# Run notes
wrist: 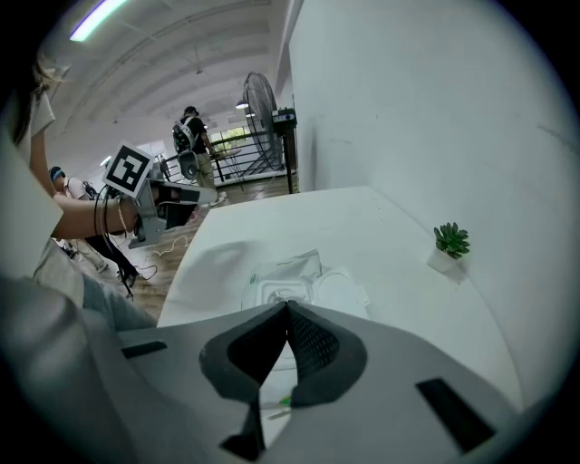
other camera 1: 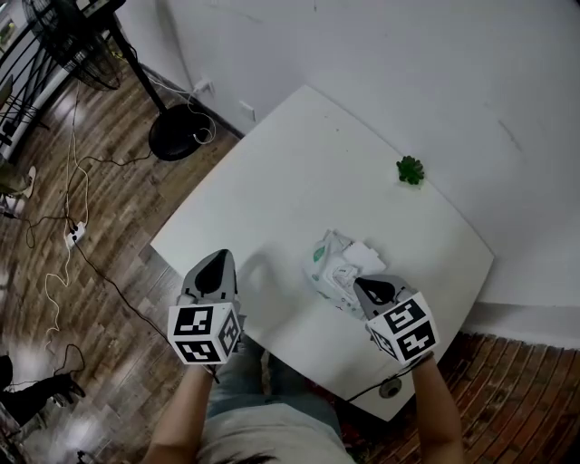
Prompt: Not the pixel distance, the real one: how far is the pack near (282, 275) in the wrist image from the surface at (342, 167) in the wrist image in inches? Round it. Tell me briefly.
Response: Best guess: 27 in.

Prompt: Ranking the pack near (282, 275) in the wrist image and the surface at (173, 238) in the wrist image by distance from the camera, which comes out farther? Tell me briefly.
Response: The surface at (173, 238) in the wrist image is further away.

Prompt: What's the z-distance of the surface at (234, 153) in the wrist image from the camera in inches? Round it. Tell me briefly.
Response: The depth is 84 in.

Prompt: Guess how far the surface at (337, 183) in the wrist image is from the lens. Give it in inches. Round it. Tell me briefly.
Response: Depth: 29 in.

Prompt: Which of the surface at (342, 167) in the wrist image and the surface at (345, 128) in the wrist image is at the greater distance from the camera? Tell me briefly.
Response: The surface at (342, 167) in the wrist image is further.

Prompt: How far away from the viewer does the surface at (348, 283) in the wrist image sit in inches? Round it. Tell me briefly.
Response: I'd say 5 in.

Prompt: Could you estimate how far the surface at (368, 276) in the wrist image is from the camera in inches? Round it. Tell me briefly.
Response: Its depth is about 8 in.

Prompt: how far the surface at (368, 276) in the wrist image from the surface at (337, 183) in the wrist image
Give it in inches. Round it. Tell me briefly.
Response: Estimated: 26 in.

